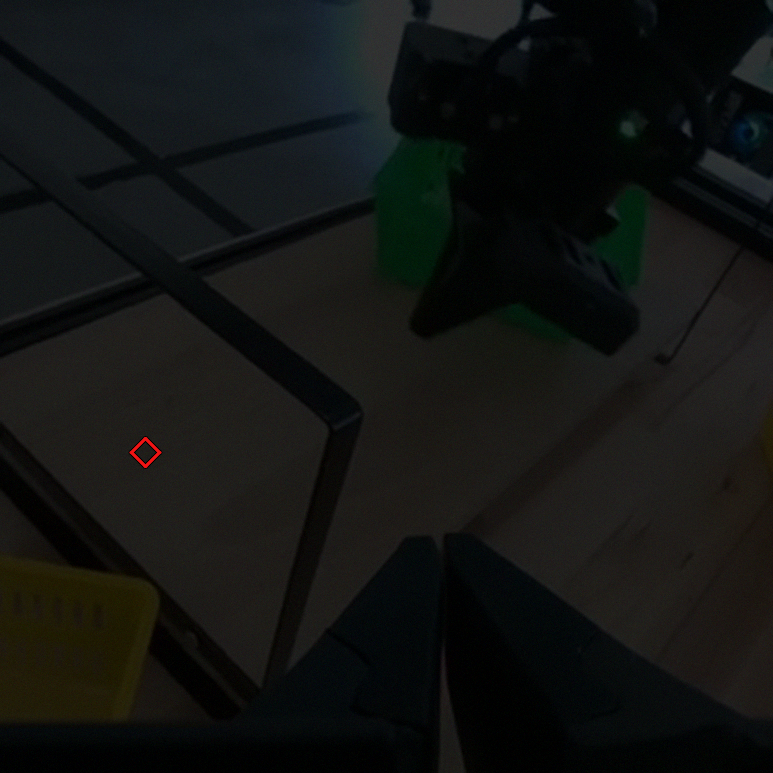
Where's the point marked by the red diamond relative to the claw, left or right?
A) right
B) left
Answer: B)
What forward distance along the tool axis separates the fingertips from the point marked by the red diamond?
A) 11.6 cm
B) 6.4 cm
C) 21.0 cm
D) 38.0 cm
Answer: C)
